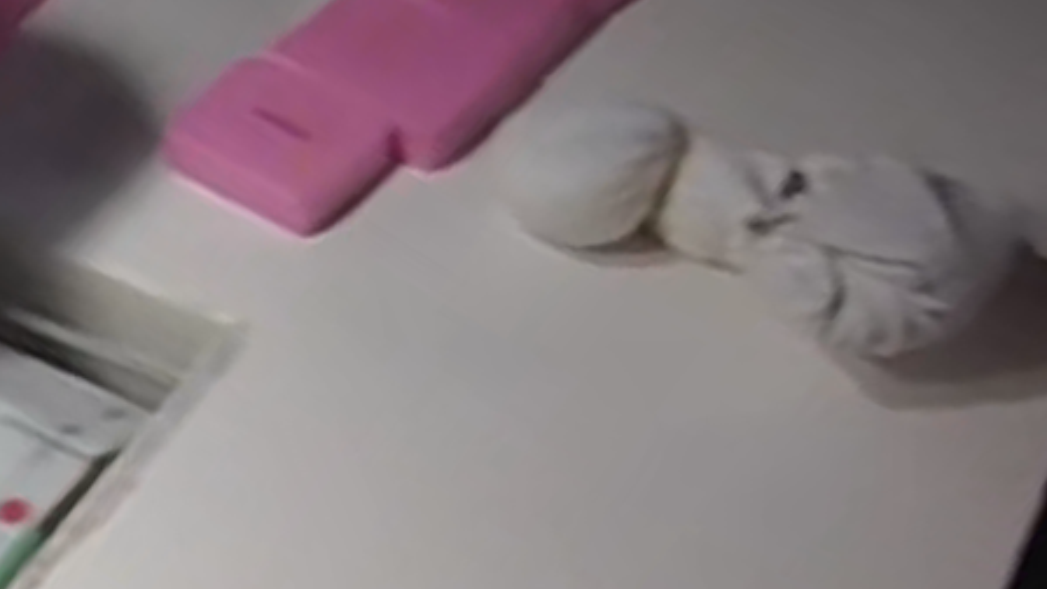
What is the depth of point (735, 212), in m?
0.530
